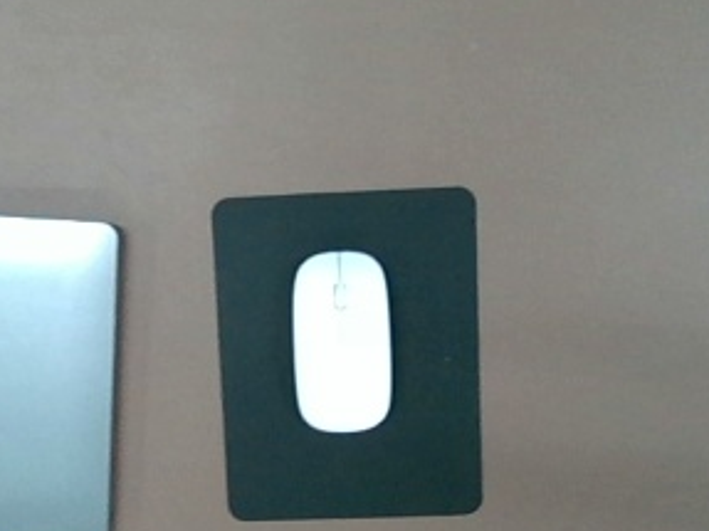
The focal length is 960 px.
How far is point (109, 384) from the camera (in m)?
0.608
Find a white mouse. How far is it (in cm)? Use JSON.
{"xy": [339, 287], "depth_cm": 58.5}
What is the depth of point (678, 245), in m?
0.591
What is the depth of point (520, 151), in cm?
58.9
